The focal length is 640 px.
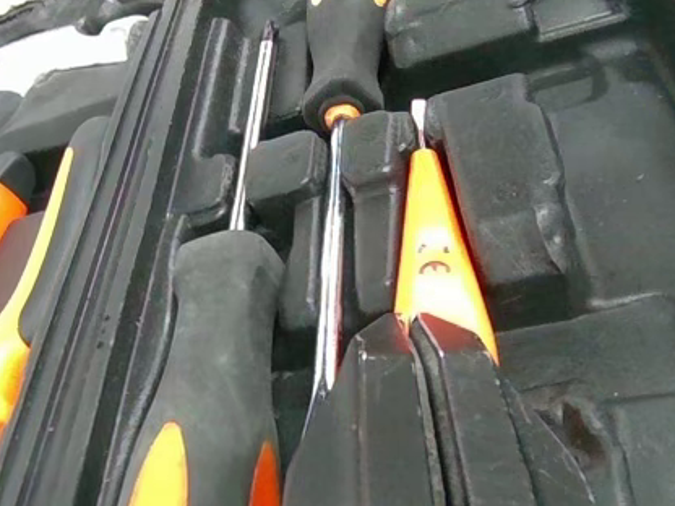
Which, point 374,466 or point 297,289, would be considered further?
point 297,289

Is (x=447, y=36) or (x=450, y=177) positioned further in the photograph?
(x=447, y=36)

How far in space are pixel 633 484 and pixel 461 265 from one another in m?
0.042

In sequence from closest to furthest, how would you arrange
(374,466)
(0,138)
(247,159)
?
(374,466) < (247,159) < (0,138)

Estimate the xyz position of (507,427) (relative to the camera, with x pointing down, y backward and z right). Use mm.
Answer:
(18, -65, 18)

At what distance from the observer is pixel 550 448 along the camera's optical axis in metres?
0.064

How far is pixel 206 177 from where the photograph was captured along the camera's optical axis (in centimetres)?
14.8

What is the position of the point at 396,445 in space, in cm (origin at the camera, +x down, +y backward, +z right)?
(2.0, -6.3, 0.6)

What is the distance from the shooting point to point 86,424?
106 millimetres

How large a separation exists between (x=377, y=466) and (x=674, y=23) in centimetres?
11.8

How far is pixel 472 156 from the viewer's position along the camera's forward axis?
0.394 ft

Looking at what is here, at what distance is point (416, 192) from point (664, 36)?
66 mm

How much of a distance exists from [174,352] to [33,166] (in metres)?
0.107

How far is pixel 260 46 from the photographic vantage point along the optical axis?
0.185 meters

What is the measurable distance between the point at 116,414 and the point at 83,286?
30mm

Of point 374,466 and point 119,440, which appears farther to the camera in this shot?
point 119,440

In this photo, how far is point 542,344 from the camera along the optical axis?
0.358 feet

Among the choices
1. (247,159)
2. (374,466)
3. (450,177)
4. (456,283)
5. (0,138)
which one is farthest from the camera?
(0,138)

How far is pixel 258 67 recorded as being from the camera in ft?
0.581

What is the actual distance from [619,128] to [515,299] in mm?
51

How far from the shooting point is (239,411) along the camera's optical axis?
9.9 centimetres

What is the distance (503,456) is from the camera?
2.41 inches

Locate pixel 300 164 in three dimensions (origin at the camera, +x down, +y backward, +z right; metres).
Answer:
(-0.018, -0.137, -0.008)
